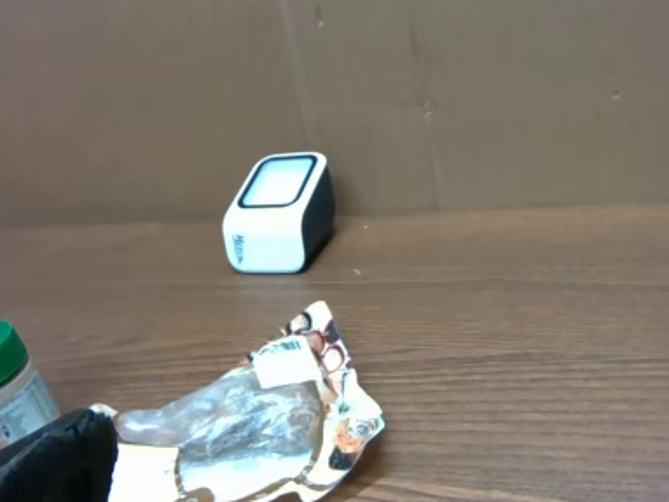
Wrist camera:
- depth difference (the spot at <172, 202> farther than the spot at <130, 348>): 11.2 inches
- the spot at <474, 410> observed depth: 14.0 inches
- distance camera to the spot at <365, 355>: 16.9 inches
- depth at the spot at <613, 275>: 17.7 inches
- camera range to the spot at <320, 340>: 15.8 inches
- the spot at <227, 443> z-depth: 13.6 inches
- line length the spot at <474, 410> to the spot at <320, 340>: 4.5 inches
